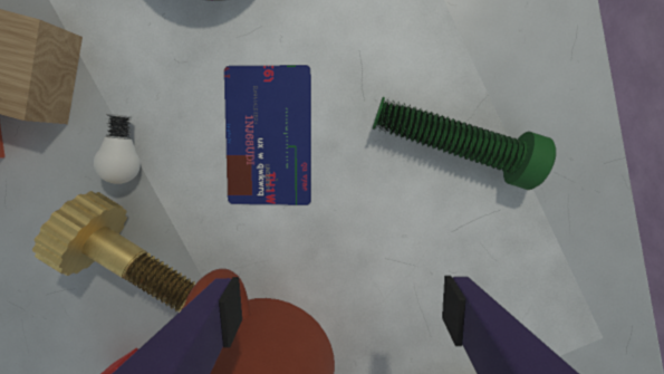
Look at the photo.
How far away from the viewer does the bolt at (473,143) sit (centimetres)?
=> 19.8 centimetres.
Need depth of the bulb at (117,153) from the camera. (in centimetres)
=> 21.6 centimetres.
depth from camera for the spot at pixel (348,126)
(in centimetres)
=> 22.5 centimetres.
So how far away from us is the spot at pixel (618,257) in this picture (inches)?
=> 8.7 inches.
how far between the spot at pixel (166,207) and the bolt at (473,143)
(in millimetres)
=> 192 millimetres.
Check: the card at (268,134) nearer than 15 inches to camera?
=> Yep.
